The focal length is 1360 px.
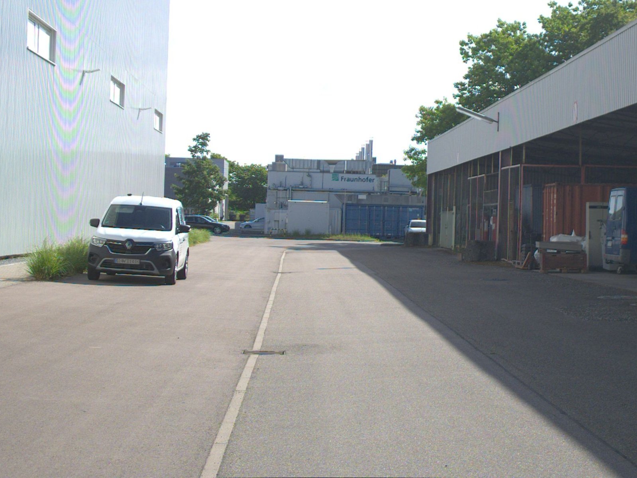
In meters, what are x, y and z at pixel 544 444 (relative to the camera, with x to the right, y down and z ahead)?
(1.51, 1.37, 9.16)

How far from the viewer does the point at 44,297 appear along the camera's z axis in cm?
2230

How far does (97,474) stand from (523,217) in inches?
1513

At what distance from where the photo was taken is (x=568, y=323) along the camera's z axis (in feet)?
64.2

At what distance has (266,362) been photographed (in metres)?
14.8

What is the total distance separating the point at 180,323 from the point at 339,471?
11.1 meters

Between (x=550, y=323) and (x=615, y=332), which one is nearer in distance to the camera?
(x=615, y=332)

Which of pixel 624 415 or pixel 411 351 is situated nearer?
pixel 624 415

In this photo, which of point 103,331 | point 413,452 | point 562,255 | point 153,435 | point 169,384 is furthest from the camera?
point 562,255

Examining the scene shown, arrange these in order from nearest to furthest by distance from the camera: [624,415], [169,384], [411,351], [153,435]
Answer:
[153,435] < [624,415] < [169,384] < [411,351]

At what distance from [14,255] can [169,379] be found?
72.9 ft

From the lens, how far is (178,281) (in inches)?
1105

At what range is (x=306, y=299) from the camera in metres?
25.4

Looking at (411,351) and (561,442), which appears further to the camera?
(411,351)

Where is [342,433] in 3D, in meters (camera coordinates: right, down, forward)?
(0.18, 1.38, 9.73)

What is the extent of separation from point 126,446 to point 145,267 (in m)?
18.7

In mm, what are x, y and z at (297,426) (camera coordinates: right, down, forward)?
(-152, 1376, 10094)

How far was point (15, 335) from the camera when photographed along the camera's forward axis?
1603 centimetres

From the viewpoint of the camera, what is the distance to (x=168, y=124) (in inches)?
2777

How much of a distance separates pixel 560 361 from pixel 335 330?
489 cm

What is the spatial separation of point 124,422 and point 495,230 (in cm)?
4521

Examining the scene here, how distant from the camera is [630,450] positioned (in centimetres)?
895

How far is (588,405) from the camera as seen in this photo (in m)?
11.1
